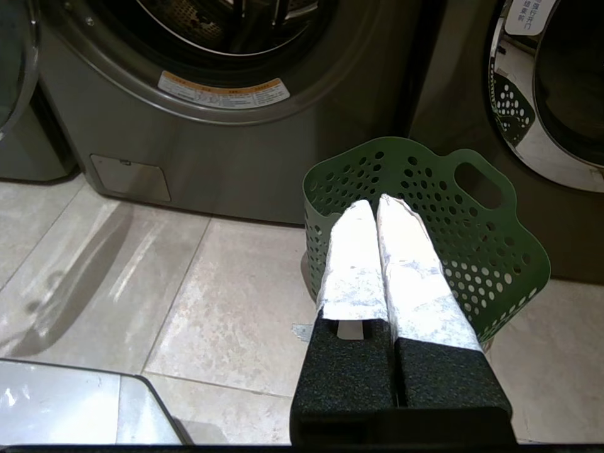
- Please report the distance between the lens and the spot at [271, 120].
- 771 millimetres
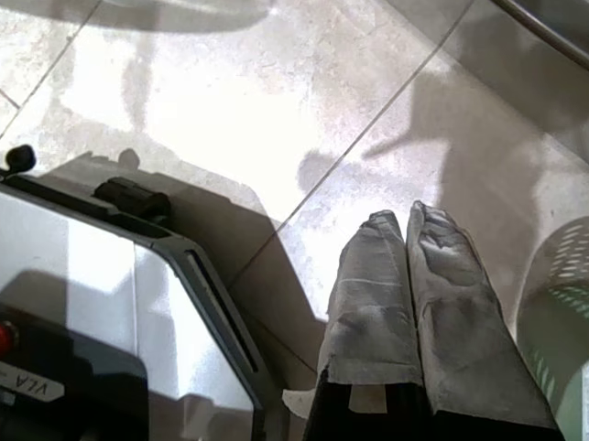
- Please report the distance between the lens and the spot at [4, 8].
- 762 millimetres
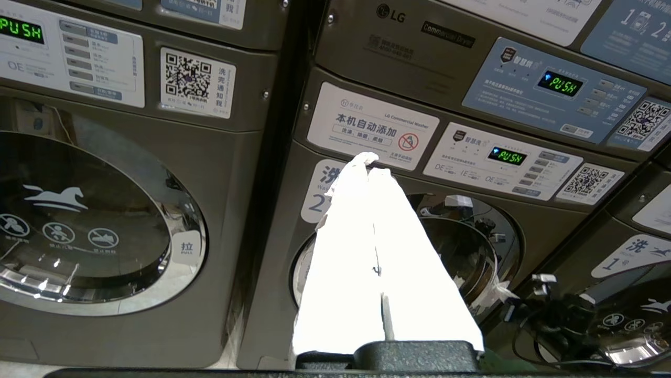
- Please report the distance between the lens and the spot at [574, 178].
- 626 millimetres
